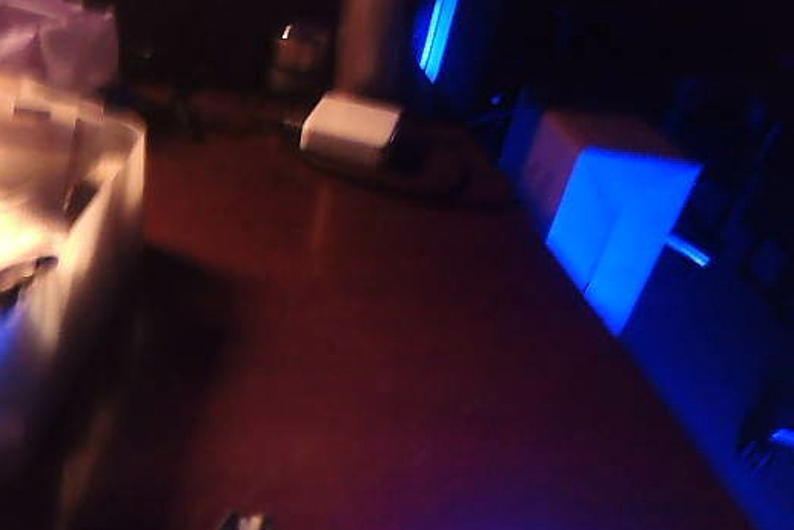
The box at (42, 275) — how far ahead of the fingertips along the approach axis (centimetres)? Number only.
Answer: 18.3
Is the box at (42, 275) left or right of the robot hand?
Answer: left
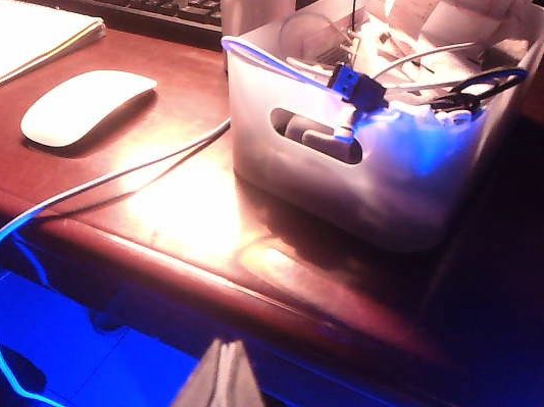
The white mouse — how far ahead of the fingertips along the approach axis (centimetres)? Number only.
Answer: 27.9
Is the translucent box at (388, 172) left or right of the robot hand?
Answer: right
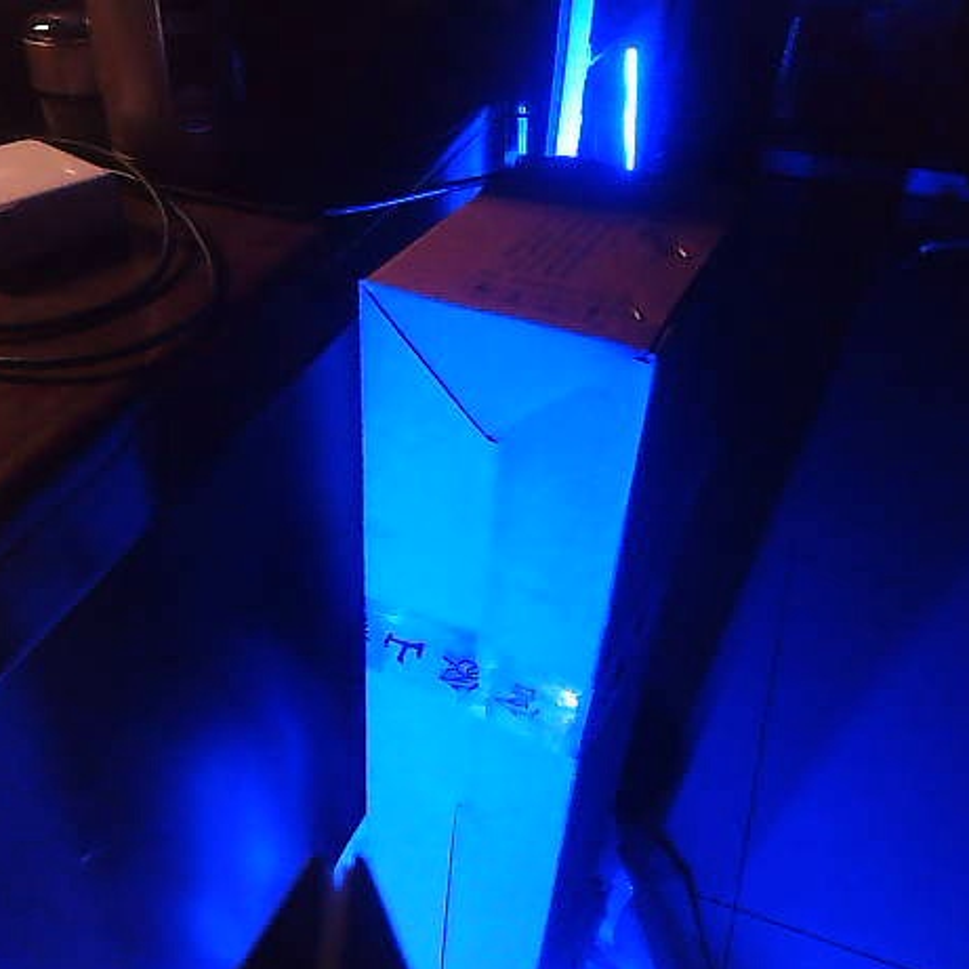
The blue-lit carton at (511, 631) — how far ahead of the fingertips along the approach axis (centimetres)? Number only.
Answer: 26.9
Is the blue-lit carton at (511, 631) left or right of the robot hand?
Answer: right
